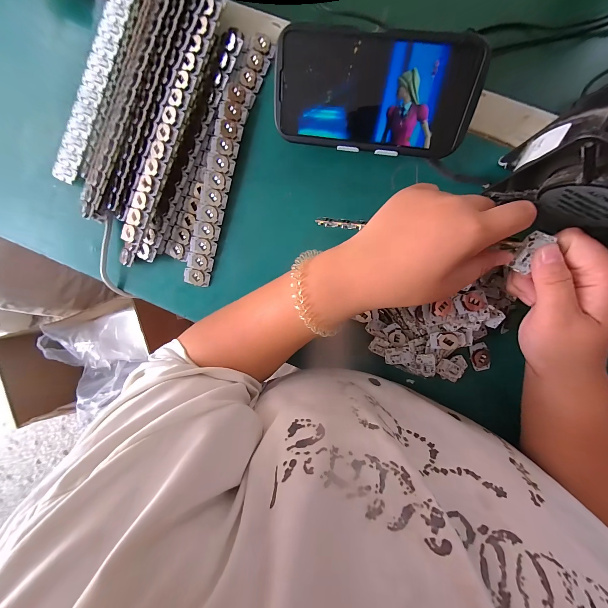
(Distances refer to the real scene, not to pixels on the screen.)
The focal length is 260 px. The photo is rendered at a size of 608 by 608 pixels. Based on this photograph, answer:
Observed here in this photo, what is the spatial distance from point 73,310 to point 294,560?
44.50 inches

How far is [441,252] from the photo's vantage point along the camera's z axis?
6.40 inches

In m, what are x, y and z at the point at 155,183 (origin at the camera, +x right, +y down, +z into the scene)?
(-0.156, -0.126, 0.272)

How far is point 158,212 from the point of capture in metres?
0.290

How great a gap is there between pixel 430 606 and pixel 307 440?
0.095 metres

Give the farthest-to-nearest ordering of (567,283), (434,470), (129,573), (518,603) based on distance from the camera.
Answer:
(434,470) → (567,283) → (518,603) → (129,573)

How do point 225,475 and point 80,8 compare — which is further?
point 80,8

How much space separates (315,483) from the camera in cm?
14.4

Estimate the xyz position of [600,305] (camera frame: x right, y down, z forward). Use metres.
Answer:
(0.198, 0.001, 0.173)

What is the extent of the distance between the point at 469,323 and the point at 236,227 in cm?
26.3

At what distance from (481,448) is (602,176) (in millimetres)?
218

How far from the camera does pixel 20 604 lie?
9.0 centimetres

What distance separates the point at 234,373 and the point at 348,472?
0.119 m

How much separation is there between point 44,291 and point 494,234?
1.072 m

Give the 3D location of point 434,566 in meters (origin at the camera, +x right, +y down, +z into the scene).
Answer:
(0.071, 0.142, 0.141)

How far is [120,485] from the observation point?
125 millimetres

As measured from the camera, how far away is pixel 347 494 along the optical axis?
0.154 m

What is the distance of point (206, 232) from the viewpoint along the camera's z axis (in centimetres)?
29.4

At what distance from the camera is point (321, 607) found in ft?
0.365

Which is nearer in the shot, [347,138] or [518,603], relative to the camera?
[518,603]

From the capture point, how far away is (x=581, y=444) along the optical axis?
205 mm

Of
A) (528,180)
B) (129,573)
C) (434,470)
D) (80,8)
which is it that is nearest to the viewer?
(129,573)

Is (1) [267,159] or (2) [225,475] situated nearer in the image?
(2) [225,475]
